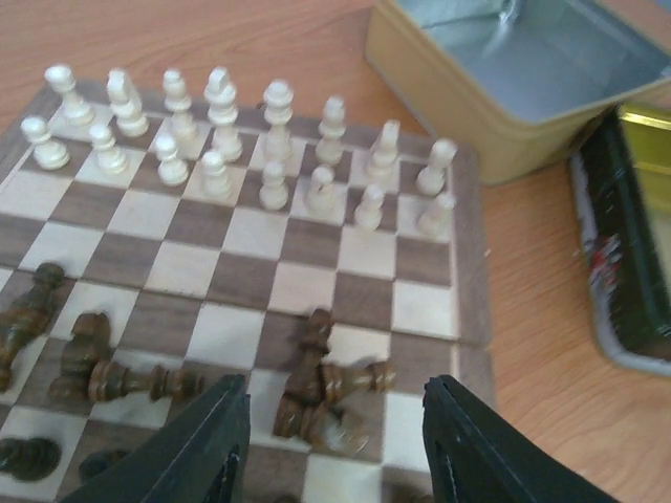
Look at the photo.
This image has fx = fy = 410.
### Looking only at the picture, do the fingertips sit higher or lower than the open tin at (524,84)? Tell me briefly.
In the picture, the fingertips appear lower than the open tin at (524,84).

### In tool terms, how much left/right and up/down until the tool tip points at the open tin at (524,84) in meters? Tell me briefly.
The offset is 0.168 m right and 0.056 m up.

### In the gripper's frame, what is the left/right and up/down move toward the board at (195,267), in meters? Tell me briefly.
Move 0.072 m left and 0.022 m down.

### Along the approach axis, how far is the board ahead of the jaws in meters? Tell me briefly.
Still 0.112 m.

